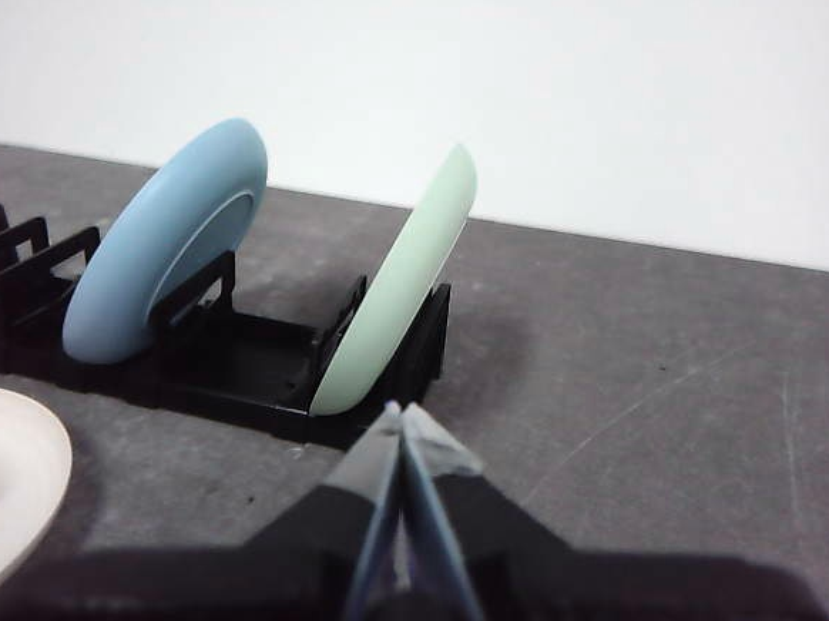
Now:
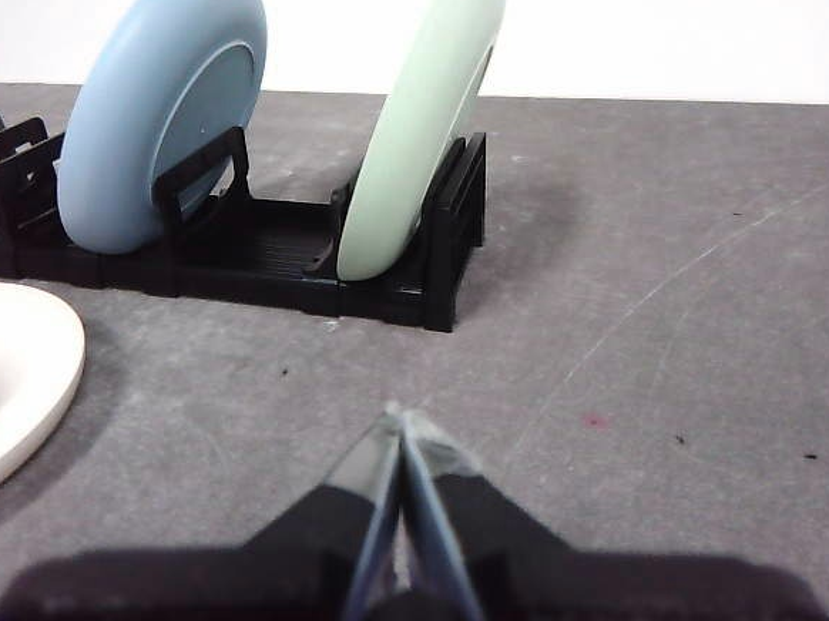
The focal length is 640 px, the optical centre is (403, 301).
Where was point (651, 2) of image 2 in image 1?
[606, 155]
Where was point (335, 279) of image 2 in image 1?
[306, 411]
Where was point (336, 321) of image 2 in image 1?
[302, 447]
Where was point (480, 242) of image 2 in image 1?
[438, 375]
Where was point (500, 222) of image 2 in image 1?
[457, 355]
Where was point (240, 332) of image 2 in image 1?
[212, 452]
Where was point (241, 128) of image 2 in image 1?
[233, 252]
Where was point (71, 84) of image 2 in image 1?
[64, 154]
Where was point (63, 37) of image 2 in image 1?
[62, 111]
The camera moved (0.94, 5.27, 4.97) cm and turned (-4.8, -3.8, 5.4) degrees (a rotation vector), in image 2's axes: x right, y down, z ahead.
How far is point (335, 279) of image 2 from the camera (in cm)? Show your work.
In image 1: (306, 411)
Lens distortion: small
Corrected for the turn = (306, 411) rotated by (4.8, 3.8, -5.4) degrees = (358, 362)
Parallax in y = 362 - 279 = 83 px
Pixels from centre = 362 - 301 = 61 px
Depth = (focal length * move down - pixels from centre * move ahead) / parallax = (640 * 5.27 - 61 * 4.97) / 83 = (3372.8 - 303.17) / 83 = 3069.63 / 83 = 37.0 cm
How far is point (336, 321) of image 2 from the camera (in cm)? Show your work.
In image 1: (302, 447)
Lens distortion: small
Corrected for the turn = (302, 447) rotated by (4.8, 3.8, -5.4) degrees = (358, 397)
Parallax in y = 397 - 321 = 76 px
Pixels from centre = 397 - 301 = 96 px
Depth = (focal length * move down - pixels from centre * move ahead) / parallax = (640 * 5.27 - 96 * 4.97) / 76 = (3372.8 - 477.12) / 76 = 2895.68 / 76 = 38.1 cm
